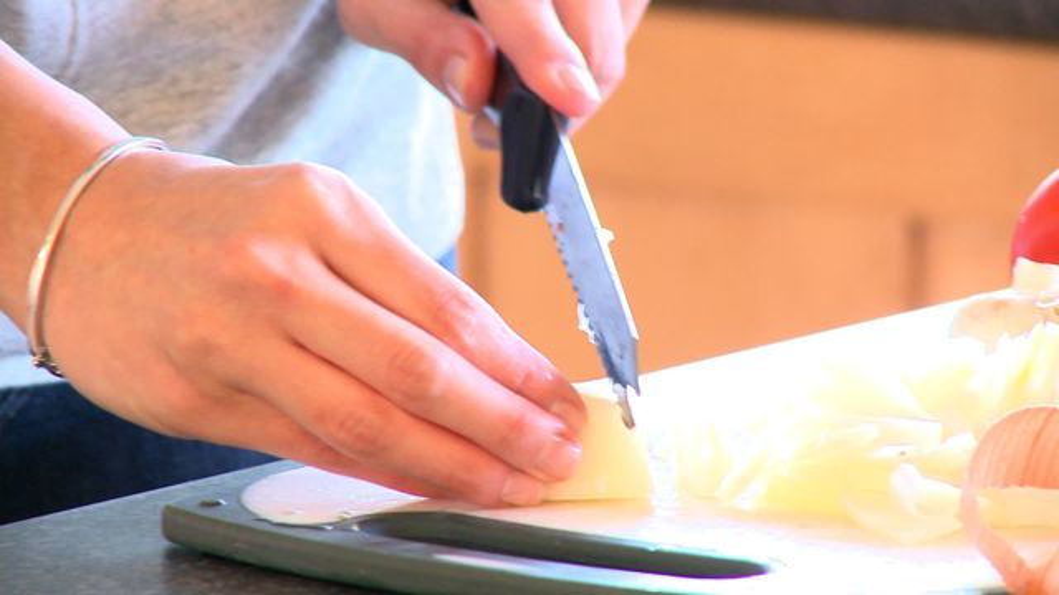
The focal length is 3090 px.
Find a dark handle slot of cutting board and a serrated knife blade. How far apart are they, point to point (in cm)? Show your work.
Dark handle slot of cutting board: pixel (556, 546), depth ≈ 79.7 cm
Serrated knife blade: pixel (594, 275), depth ≈ 84.4 cm
Difference in the image plane ≈ 7.1 cm
Depth difference = 84.4 - 79.7 = 4.7 cm
Straight-line distance = sqrt(difference in the image plane^2 + depth difference^2) = sqrt(7.1^2 + 4.7^2) = 8.5 cm
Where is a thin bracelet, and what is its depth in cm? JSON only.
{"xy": [53, 242], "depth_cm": 80.5}
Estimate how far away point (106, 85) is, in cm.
97.0
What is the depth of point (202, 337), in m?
0.784
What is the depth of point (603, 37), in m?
0.927
